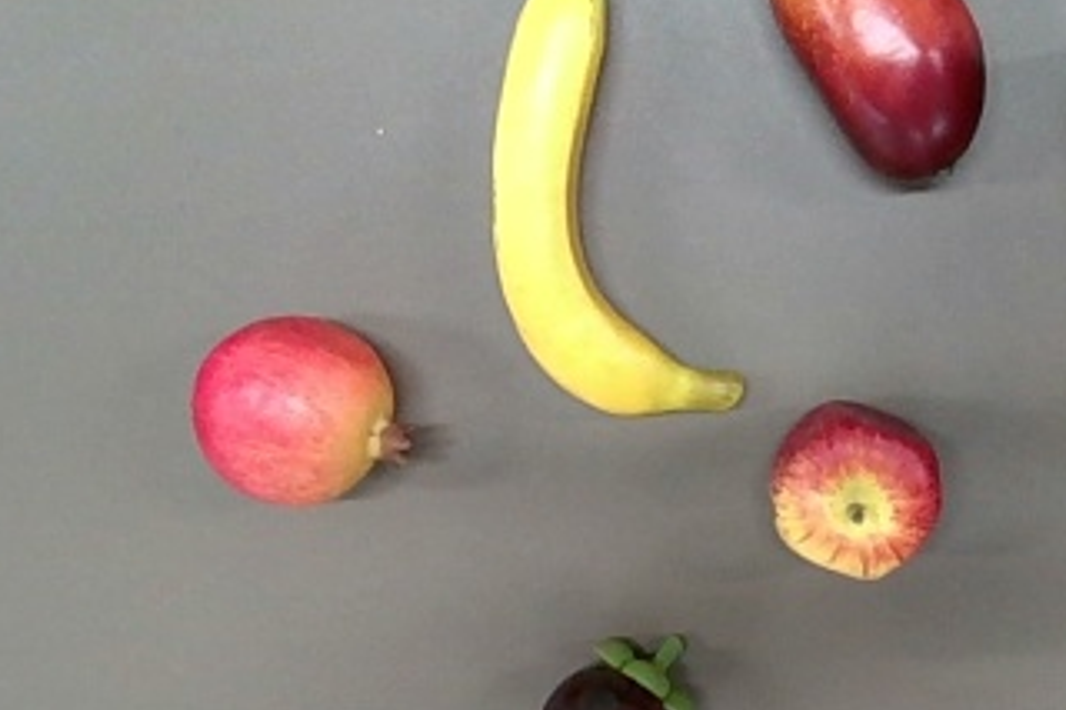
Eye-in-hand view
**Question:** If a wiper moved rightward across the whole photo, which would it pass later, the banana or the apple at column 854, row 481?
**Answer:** The apple

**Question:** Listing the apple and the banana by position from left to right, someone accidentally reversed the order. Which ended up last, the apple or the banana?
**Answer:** The banana

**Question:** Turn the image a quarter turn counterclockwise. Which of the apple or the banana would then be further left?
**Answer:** The banana

